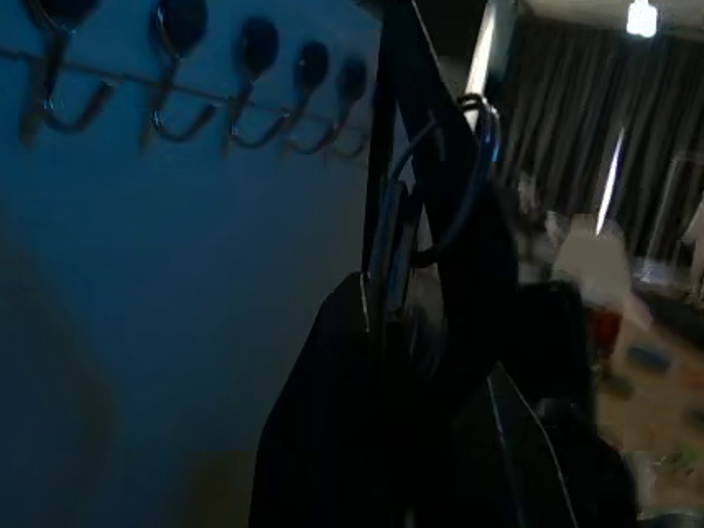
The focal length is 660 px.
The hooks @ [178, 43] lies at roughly 206 mm from the camera.
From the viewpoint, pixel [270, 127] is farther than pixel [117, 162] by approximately 73 mm.
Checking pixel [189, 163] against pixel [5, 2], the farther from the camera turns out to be pixel [189, 163].
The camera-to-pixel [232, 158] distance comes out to 251 mm.
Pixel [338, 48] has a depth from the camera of 309 mm.
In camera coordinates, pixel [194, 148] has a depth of 230 mm.
